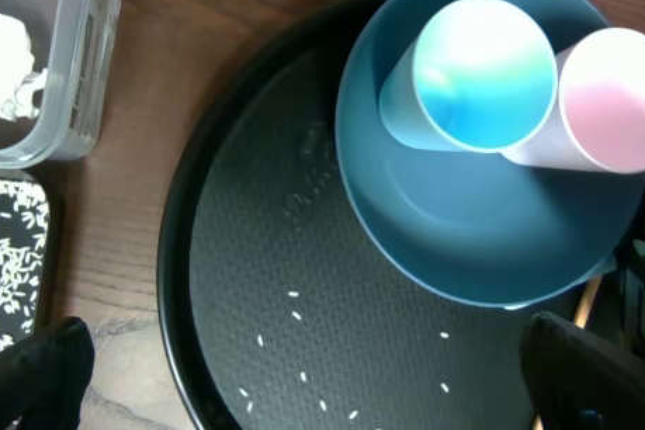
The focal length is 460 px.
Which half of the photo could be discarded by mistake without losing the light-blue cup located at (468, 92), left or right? left
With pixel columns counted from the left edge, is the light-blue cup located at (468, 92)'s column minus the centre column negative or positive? positive
